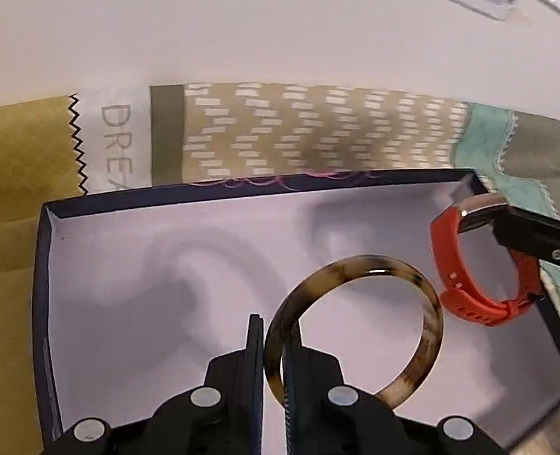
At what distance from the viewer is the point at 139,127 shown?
0.220 meters

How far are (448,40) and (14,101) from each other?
34.1 cm

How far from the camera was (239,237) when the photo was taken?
8.08 inches

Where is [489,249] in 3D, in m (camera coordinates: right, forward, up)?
(0.161, 0.253, -0.016)

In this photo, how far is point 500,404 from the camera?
18.2 cm

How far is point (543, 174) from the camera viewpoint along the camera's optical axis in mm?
440

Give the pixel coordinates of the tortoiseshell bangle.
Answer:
(414, 286)

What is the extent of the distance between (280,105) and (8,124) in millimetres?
184

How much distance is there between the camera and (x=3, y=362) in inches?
5.38

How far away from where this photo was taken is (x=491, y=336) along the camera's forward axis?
211 millimetres

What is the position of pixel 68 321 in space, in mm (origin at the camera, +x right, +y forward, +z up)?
(-101, 153, -45)

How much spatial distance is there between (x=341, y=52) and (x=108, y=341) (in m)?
0.245

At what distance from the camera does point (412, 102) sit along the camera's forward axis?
29.5 centimetres

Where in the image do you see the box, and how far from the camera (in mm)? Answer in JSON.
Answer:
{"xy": [43, 298], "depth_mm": 140}

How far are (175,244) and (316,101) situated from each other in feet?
0.479

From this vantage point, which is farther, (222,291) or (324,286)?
(222,291)

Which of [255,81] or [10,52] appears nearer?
[10,52]

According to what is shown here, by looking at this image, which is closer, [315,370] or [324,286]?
[315,370]

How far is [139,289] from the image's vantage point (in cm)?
17.4
